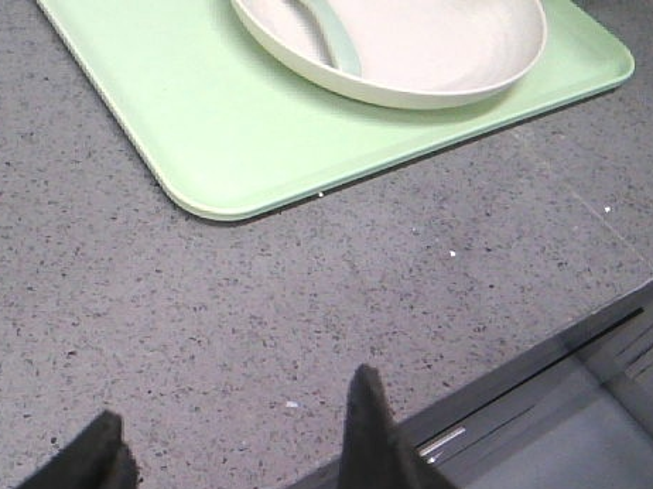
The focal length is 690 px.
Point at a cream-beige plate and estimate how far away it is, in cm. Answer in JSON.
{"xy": [428, 52], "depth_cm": 47.9}
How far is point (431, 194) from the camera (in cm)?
40.6
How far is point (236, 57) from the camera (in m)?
0.442
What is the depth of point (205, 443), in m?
0.297
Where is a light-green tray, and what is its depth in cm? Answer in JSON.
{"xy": [240, 140], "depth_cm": 40.1}
